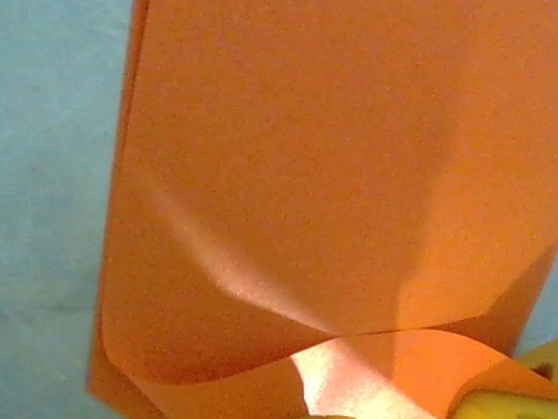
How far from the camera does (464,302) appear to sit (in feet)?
0.35

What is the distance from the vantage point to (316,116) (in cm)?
7.2

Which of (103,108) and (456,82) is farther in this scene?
(456,82)

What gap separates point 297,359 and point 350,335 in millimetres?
11

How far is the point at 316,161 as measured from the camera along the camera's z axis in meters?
0.07

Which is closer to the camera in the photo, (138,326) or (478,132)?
(138,326)

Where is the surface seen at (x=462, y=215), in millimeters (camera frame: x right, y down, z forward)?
(32, 1, 97)

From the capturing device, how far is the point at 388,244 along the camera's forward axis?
0.285 feet

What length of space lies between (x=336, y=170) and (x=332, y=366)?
3.2cm

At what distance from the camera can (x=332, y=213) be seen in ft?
0.26

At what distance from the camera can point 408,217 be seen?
0.288ft

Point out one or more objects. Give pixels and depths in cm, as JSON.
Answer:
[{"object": "paper", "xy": [385, 147], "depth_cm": 8.0}]

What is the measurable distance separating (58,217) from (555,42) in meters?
0.09

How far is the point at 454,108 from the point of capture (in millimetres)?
86

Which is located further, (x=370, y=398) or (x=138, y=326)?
(x=370, y=398)

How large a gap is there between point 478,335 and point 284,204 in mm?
61

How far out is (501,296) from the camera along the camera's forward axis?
11.3 cm

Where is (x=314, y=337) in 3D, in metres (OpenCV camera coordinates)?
(0.005, 0.019, 0.084)
